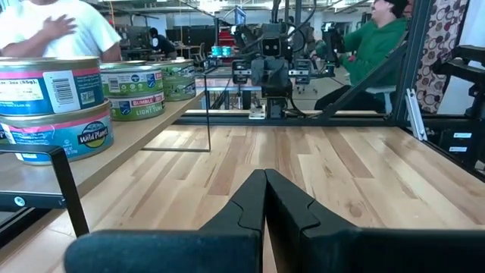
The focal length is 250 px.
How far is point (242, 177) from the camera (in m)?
0.475
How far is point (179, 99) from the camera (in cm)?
43.6
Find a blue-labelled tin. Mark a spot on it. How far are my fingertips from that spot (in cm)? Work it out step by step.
Where the fingertips would meet: pixel (266, 181), depth ≈ 11.0 cm
Blue-labelled tin: pixel (49, 86), depth ≈ 18.7 cm
Ahead = object depth - fingertip depth = 18.7 - 11.0 = 7.7 cm
Right of the fingertips ≈ -16.0 cm
Down from the fingertips ≈ -6.0 cm
Total distance = √(ahead² + right² + down²) = √(7.7² + (-16.0)² + (-6.0)²) = 18.7 cm
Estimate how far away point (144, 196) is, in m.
0.422
